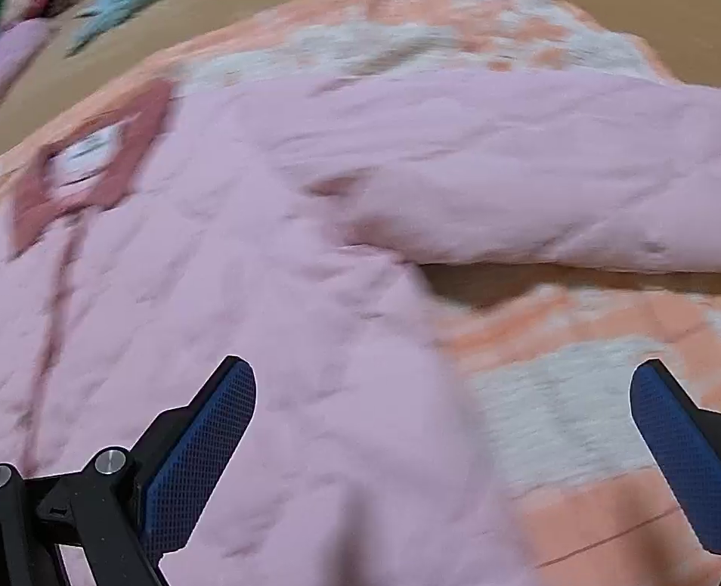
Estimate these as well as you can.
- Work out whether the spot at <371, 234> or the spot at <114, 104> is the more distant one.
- My answer is the spot at <114, 104>.
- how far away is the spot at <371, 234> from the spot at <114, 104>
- Around 48.3 cm.
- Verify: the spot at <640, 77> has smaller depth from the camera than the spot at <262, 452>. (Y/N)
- N
